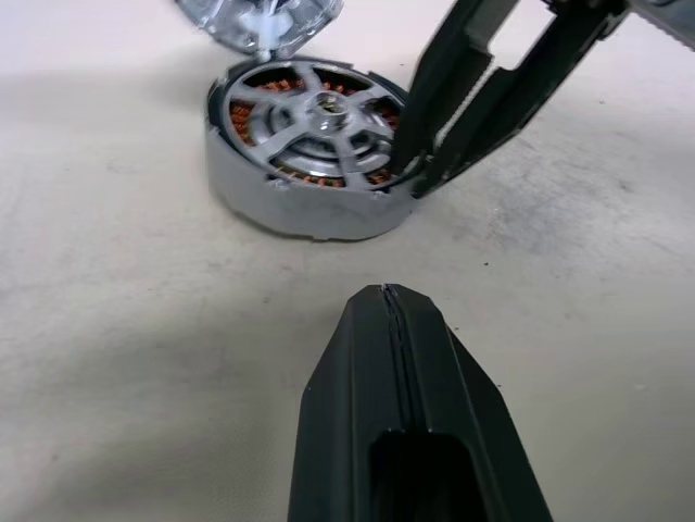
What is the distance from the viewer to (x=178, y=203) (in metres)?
0.166

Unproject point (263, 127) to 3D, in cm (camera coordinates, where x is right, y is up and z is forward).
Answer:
(-3.1, 5.0, 15.8)

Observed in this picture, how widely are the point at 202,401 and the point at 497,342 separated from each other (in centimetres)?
8.9

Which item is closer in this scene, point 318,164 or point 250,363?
point 250,363

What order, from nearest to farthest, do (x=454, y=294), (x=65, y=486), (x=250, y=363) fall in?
1. (x=65, y=486)
2. (x=250, y=363)
3. (x=454, y=294)

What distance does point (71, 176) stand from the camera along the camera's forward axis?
171mm

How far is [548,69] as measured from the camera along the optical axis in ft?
0.397

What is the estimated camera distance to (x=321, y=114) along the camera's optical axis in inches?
6.41

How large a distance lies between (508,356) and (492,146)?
2.58 inches

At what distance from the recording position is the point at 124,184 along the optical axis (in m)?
0.171

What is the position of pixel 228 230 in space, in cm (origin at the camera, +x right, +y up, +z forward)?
(-4.4, 1.2, 15.8)

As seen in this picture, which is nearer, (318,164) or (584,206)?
(318,164)

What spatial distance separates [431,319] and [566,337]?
0.086 metres

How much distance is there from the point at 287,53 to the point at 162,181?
0.080 metres

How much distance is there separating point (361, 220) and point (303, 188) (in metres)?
0.025

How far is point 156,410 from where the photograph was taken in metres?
0.109

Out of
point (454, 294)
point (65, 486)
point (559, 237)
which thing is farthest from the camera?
point (559, 237)

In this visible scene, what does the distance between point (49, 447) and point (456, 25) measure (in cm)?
16.0

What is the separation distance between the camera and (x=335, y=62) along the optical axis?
0.189 metres

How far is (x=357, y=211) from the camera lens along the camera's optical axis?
0.148 meters

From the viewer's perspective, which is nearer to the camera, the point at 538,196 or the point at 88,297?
the point at 88,297

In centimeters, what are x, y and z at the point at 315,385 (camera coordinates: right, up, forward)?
(-0.6, -2.3, 7.8)

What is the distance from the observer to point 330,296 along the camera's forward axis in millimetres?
141
